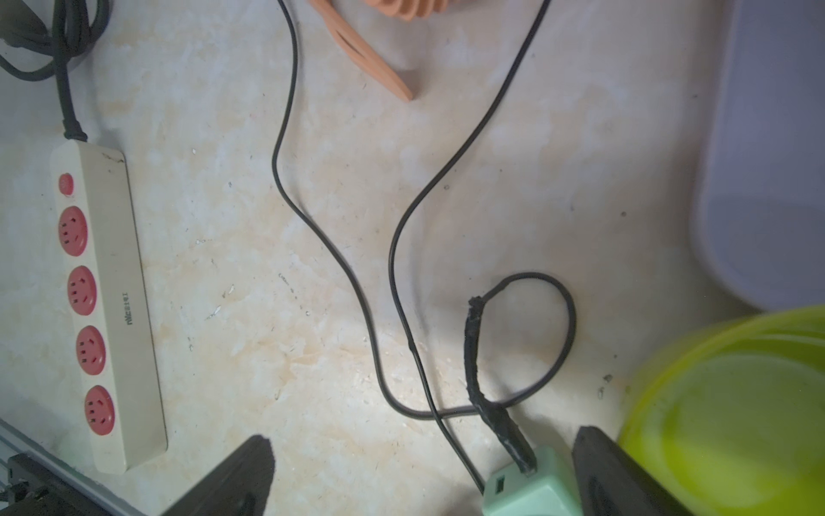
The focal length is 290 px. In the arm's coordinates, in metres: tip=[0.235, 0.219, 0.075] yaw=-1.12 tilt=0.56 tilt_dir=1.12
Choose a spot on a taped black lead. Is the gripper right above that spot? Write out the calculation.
Taped black lead: pixel (471, 353)
Spot straight below the gripper: (454, 372)
Error right in the image: about 0.012 m
Error up in the image: about 0.016 m
Image right, in the arm's axes = (cos(yaw), sin(yaw)) = (cos(-1.12), sin(-1.12)) = (0.436, -0.900)
Image up, in the arm's axes = (-sin(yaw), cos(yaw)) = (0.900, 0.436)
Move = error right * image right + error up * image up = 0.012 * (0.436, -0.900) + 0.016 * (0.900, 0.436) = (0.020, -0.004) m
Target = tip + move = (0.235, 0.219) + (0.020, -0.004) = (0.255, 0.215) m
Distance to move = sqrt(0.020^2 + (-0.004)^2) = 0.02040 m
Lined up (within 0.02 m)? 0.02040 >= 0.02, so no
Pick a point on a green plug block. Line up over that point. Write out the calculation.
Green plug block: pixel (527, 489)
Spot straight below the gripper: (454, 372)
Error right in the image: about 0.037 m
Error up in the image: about -0.036 m
Image right, in the arm's axes = (cos(yaw), sin(yaw)) = (cos(-1.12), sin(-1.12)) = (0.436, -0.900)
Image up, in the arm's axes = (-sin(yaw), cos(yaw)) = (0.900, 0.436)
Move = error right * image right + error up * image up = 0.037 * (0.436, -0.900) + (-0.036) * (0.900, 0.436) = (-0.016, -0.049) m
Target = tip + move = (0.235, 0.219) + (-0.016, -0.049) = (0.219, 0.170) m
Distance to move = sqrt((-0.016)^2 + (-0.049)^2) = 0.052 m
Already lined up (within 0.02 m)? 0.052 >= 0.02, so no
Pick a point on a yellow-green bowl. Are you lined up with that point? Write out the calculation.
Yellow-green bowl: pixel (731, 411)
Spot straight below the gripper: (454, 372)
Error right in the image: about 0.109 m
Error up in the image: about 0.004 m
Image right, in the arm's axes = (cos(yaw), sin(yaw)) = (cos(-1.12), sin(-1.12)) = (0.436, -0.900)
Image up, in the arm's axes = (-sin(yaw), cos(yaw)) = (0.900, 0.436)
Move = error right * image right + error up * image up = 0.109 * (0.436, -0.900) + 0.004 * (0.900, 0.436) = (0.051, -0.096) m
Target = tip + move = (0.235, 0.219) + (0.051, -0.096) = (0.286, 0.123) m
Distance to move = sqrt(0.051^2 + (-0.096)^2) = 0.109 m
Lined up (within 0.02 m)? 0.109 >= 0.02, so no
